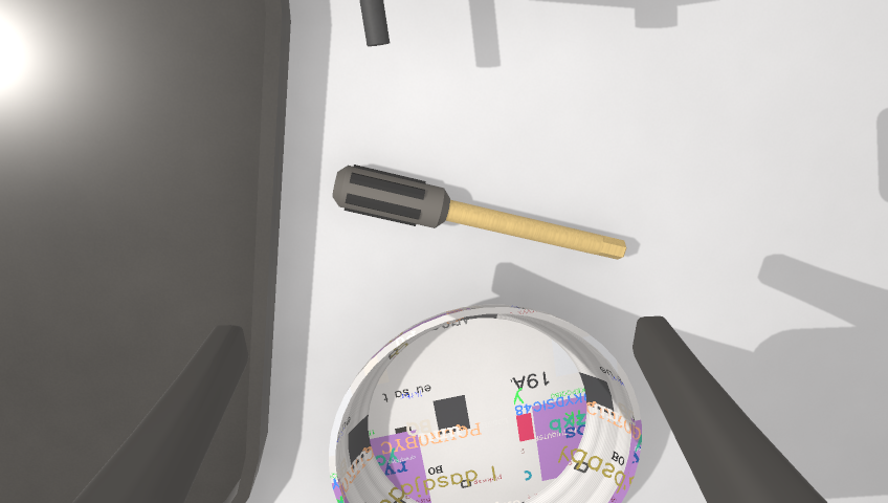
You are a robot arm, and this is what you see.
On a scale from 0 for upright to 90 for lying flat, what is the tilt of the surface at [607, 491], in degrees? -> 17°
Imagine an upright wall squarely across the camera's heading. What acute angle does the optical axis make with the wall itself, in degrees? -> 16°
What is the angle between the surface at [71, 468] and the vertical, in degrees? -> 90°
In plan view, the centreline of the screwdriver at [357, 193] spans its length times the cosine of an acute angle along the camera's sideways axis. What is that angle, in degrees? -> 14°
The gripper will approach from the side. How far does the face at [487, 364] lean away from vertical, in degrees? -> 90°
